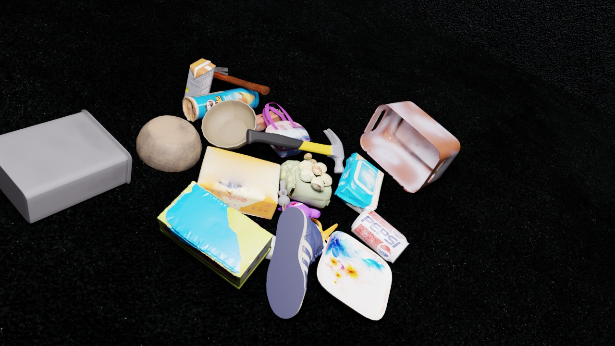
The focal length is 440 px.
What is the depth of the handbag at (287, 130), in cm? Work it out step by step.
Opposite edges: (262, 115), (300, 151)
Physical span parallel to the image plane ~ 15.4 cm
Span in the image = sqrt((300 - 262)**2 + (151 - 115)**2) = 52 px
Distance = focal length * physical span / span in the image = 440 * 15.4 / 52 = 130.3 cm
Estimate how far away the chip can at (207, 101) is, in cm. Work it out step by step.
Opposite edges: (182, 109), (259, 96)
Physical span parallel to the image plane ~ 23.0 cm
Span in the image = sqrt((259 - 182)**2 + (109 - 96)**2) = 78 px
Distance = focal length * physical span / span in the image = 440 * 23.0 / 78 = 129.7 cm
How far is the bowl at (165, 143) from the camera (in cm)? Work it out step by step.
Opposite edges: (135, 143), (201, 143)
Physical span parallel to the image plane ~ 16.7 cm
Span in the image = 201 - 135 = 66 px
Distance = focal length * physical span / span in the image = 440 * 16.7 / 66 = 111.3 cm
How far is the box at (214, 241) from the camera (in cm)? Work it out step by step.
Opposite edges: (172, 201), (258, 265)
Physical span parallel to the image plane ~ 22.7 cm
Span in the image = sqrt((258 - 172)**2 + (265 - 201)**2) = 107 px
Distance = focal length * physical span / span in the image = 440 * 22.7 / 107 = 93.3 cm
